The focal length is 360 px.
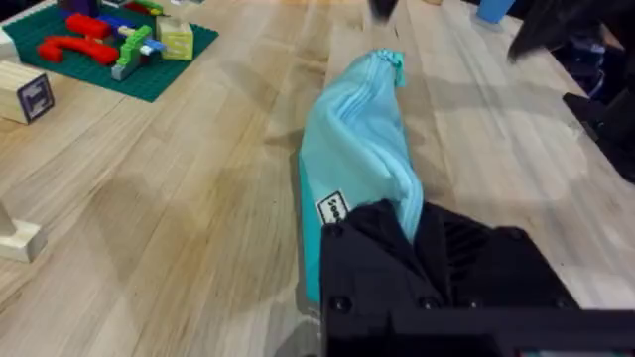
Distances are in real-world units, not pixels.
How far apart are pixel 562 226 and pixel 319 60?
0.319 metres

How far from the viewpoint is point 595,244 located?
1.103 ft

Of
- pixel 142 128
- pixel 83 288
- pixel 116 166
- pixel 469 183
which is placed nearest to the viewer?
pixel 83 288

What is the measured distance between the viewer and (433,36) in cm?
62.3

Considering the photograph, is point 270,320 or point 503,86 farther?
point 503,86

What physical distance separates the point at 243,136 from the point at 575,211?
0.338 m

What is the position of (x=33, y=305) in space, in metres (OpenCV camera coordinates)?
(-0.143, 0.063, 0.183)

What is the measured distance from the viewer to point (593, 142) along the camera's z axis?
19.29 inches

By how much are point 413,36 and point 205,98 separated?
0.405 meters

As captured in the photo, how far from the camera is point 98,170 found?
9.91 inches

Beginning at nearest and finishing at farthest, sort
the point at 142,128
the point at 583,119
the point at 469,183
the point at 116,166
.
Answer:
the point at 116,166, the point at 142,128, the point at 469,183, the point at 583,119

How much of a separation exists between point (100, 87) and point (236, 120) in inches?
4.64

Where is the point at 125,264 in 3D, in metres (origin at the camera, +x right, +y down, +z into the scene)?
(-0.110, 0.048, 0.210)

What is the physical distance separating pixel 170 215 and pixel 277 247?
0.074 metres

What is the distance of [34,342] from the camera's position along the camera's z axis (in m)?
0.173

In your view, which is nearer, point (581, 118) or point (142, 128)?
point (142, 128)

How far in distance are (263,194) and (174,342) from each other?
119 millimetres

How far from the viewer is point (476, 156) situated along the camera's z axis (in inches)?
15.35

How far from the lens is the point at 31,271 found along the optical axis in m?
0.195

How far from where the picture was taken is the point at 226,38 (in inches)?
17.05

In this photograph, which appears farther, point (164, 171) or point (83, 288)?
point (164, 171)

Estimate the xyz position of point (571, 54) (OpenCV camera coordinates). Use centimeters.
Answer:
(98.9, -49.3, 138.7)

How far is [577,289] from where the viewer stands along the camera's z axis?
290 mm
